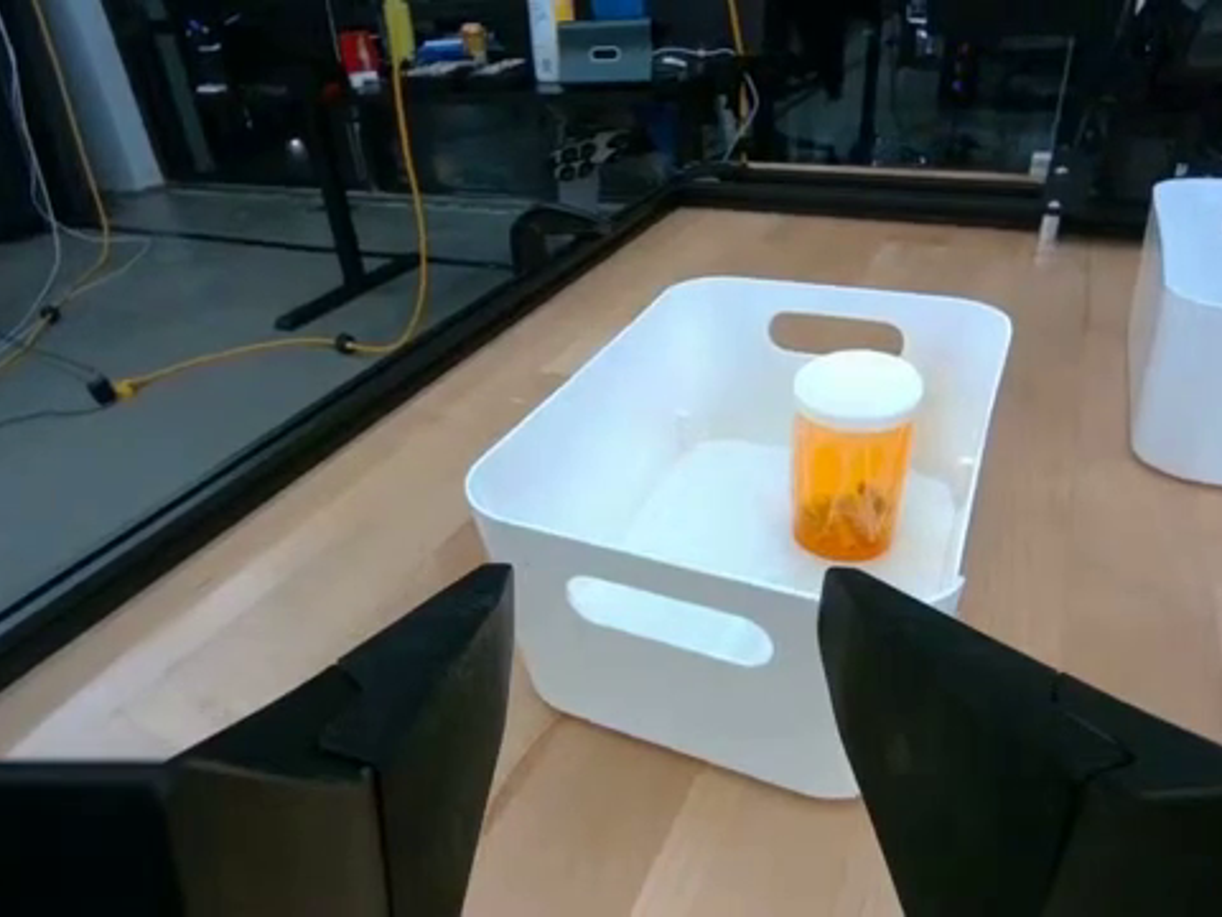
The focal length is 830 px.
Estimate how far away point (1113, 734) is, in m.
0.06
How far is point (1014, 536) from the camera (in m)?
0.33
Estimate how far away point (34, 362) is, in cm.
275.7
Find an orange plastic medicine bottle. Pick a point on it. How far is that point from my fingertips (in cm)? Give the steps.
Where the fingertips would meet: at (674, 610), depth ≈ 11.0 cm
Orange plastic medicine bottle: at (859, 385), depth ≈ 29.8 cm
Forward = object depth - fingertip depth = 29.8 - 11.0 = 18.8 cm
Right of the fingertips ≈ 8.4 cm
Down from the fingertips ≈ -4.8 cm
Distance = √(forward² + right² + down²) = √(18.8² + 8.4² + (-4.8)²) = 21.1 cm
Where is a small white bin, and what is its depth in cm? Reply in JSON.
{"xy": [627, 495], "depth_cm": 34.6}
